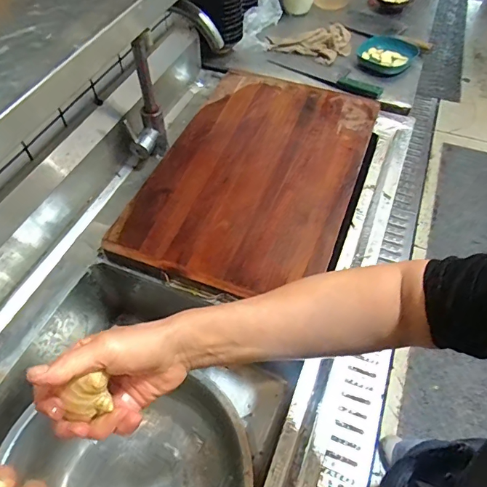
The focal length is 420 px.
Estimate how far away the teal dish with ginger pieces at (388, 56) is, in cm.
110.4
